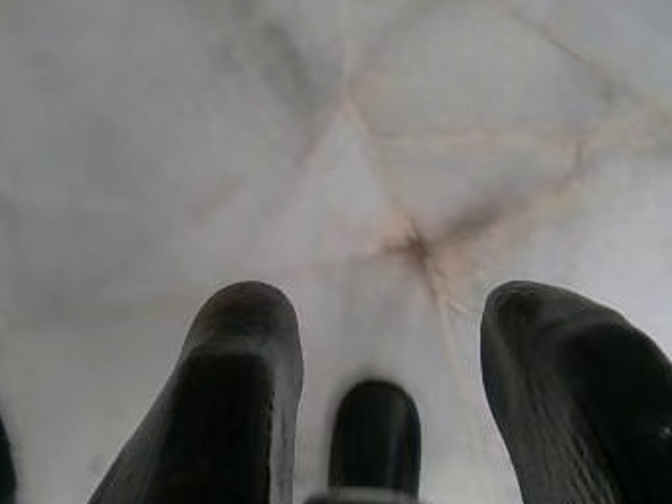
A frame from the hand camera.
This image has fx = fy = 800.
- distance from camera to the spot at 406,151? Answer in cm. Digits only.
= 69.3
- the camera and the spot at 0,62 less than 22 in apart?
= Nope.
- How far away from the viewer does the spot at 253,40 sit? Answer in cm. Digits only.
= 70.3
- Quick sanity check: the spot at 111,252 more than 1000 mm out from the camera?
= Nope.
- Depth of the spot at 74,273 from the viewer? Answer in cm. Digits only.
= 68.3
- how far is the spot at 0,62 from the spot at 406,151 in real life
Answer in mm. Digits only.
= 369
